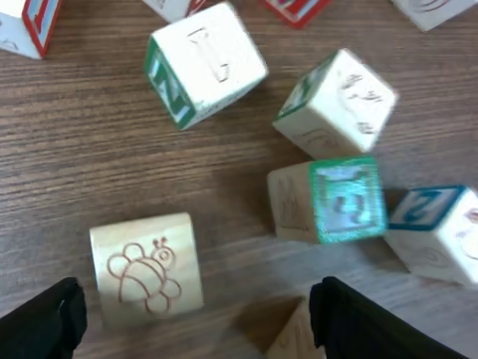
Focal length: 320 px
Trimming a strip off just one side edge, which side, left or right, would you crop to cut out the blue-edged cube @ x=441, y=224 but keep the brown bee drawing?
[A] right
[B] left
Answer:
A
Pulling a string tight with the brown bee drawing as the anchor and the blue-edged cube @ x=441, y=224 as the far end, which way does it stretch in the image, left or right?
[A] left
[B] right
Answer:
B
